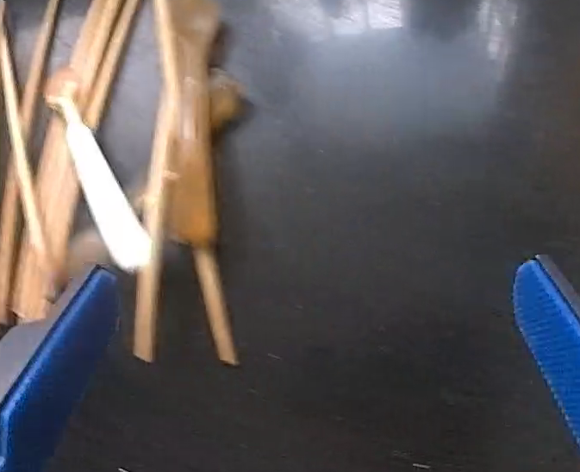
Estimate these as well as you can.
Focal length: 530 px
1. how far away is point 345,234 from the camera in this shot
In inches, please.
About 9.5 inches
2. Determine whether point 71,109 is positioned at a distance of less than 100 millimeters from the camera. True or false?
False
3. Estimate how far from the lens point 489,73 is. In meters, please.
About 0.241 meters
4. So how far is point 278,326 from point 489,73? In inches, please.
About 6.2 inches
